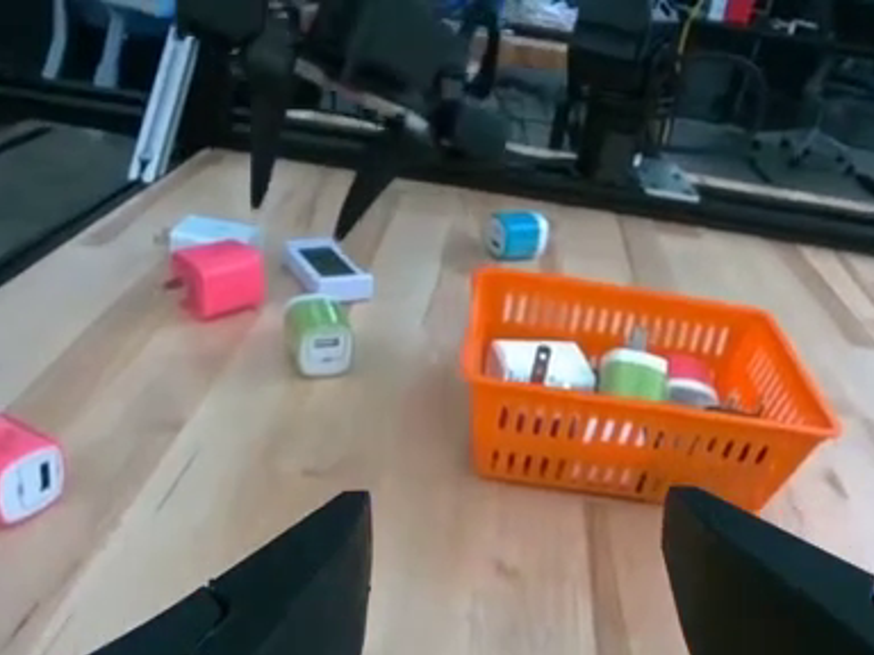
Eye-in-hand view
For the fingertips to be even with the orange basket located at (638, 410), the arm must advance 18 centimetres.
The orange basket is positioned to the gripper's right.
